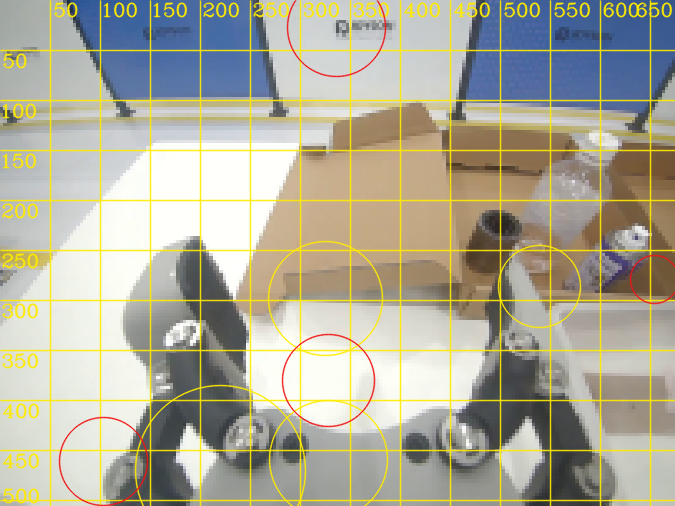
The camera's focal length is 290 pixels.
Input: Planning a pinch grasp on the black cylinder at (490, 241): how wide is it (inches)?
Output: The width across the black cylinder at (490, 241) works out to 1.9 in.
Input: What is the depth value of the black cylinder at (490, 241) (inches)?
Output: The black cylinder at (490, 241) has a depth from the camera of 13.2 in.
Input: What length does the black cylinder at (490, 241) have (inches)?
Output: The span of the black cylinder at (490, 241) along its longest direction is 3.2 in.
